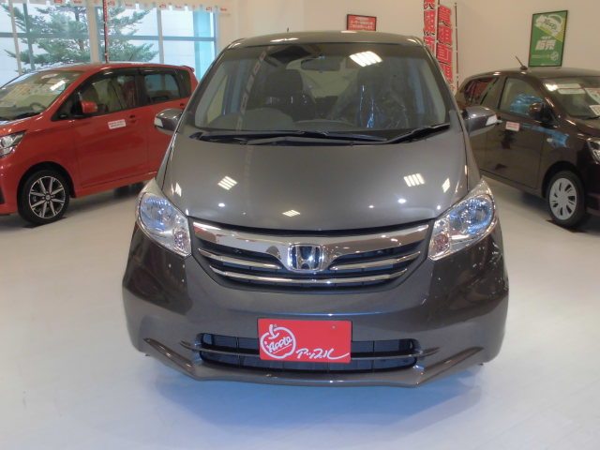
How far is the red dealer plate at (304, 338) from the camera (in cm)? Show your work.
Edges: (258, 340), (352, 342)
True size ≈ 33.6 cm
Size in pixels = √((352 - 258)² + (342 - 340)²) = 94 px
Focal length ≈ 500 px
Distance = focal length × true size / size in pixels = 500 × 33.6 / 94 = 178.7 cm
